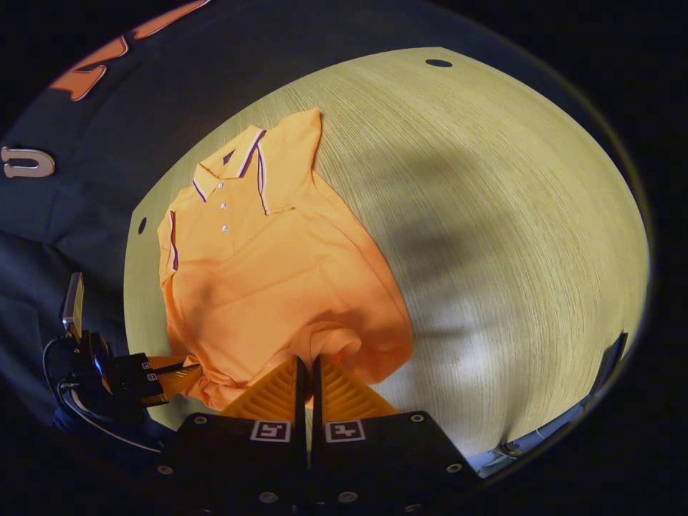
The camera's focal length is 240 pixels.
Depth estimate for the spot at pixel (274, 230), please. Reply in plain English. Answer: The distance from the camera to the spot at pixel (274, 230) is 24.0 cm.
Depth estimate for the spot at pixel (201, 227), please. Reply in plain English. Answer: The distance from the camera to the spot at pixel (201, 227) is 30.2 cm.
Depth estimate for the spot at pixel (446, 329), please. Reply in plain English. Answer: The distance from the camera to the spot at pixel (446, 329) is 16.4 cm.
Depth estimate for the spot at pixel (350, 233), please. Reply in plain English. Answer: The distance from the camera to the spot at pixel (350, 233) is 20.9 cm.
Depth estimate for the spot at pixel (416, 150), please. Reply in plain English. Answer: The distance from the camera to the spot at pixel (416, 150) is 21.1 cm.
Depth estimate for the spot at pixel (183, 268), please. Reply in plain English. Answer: The distance from the camera to the spot at pixel (183, 268) is 28.1 cm.
